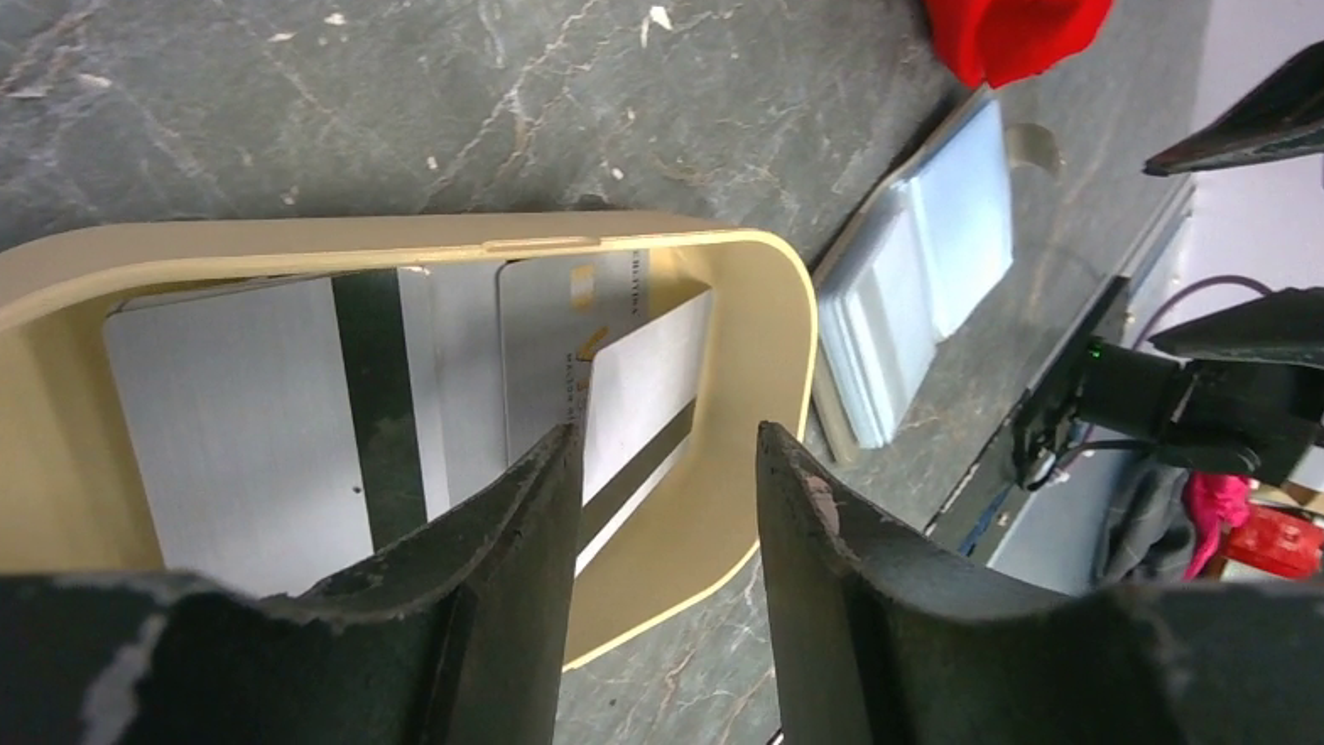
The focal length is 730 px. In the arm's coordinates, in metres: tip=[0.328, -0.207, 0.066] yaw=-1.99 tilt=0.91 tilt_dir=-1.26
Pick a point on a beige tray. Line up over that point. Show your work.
Beige tray: pixel (49, 512)
Spot straight below the gripper: (529, 371)
Error right in the picture ≈ -0.095 m
Error up in the picture ≈ -0.002 m
Picture right, in the arm's axes = (cos(yaw), sin(yaw)) = (cos(-1.99), sin(-1.99)) = (-0.407, -0.913)
Picture up, in the arm's axes = (-sin(yaw), cos(yaw)) = (0.913, -0.407)
Move = error right * picture right + error up * picture up = -0.095 * (-0.407, -0.913) + (-0.002) * (0.913, -0.407) = (0.037, 0.088) m
Target = tip + move = (0.328, -0.207) + (0.037, 0.088) = (0.365, -0.119) m
Length of the move = sqrt(0.037^2 + 0.088^2) = 0.095 m
Lined up already (within 0.02 m)? 0.095 >= 0.02, so no
